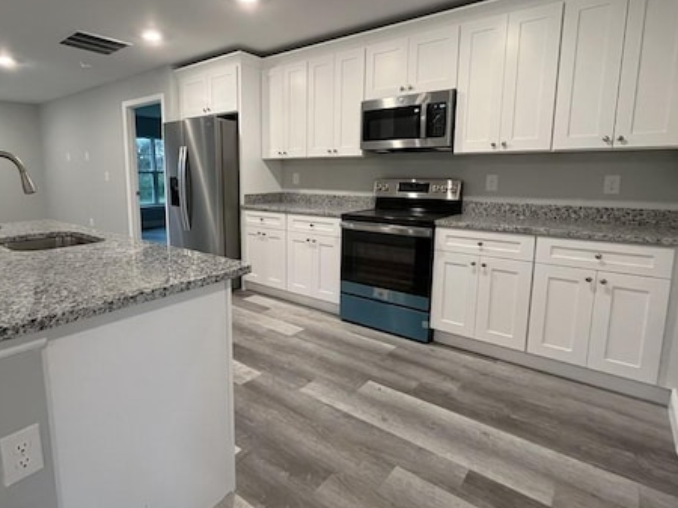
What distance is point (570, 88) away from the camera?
2.49 metres

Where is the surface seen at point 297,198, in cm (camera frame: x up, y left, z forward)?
(62, 47, 421)

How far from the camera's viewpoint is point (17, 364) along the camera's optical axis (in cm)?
84

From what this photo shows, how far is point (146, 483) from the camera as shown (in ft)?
3.97

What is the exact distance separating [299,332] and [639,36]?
2.77 meters

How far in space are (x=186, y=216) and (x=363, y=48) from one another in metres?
2.37

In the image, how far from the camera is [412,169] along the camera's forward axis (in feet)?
11.3

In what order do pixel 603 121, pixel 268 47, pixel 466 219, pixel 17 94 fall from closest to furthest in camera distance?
pixel 603 121 < pixel 466 219 < pixel 268 47 < pixel 17 94

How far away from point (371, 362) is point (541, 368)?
1046 mm

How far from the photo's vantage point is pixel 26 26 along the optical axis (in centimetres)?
285

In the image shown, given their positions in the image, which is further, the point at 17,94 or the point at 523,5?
the point at 17,94

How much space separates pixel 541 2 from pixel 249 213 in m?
2.79

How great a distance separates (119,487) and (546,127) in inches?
112

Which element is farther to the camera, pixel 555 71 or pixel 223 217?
pixel 223 217

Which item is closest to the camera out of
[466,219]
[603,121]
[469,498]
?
[469,498]

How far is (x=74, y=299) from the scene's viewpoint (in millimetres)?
928

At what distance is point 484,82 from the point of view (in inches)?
108

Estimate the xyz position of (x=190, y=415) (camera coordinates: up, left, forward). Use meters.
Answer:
(-0.54, 0.50, 1.31)

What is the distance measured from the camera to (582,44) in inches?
95.1

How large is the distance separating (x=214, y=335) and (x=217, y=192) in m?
2.63

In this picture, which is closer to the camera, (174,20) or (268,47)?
(174,20)

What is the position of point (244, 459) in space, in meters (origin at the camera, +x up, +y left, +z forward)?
(-0.88, 0.42, 1.73)

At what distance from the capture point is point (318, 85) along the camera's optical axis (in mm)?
3444
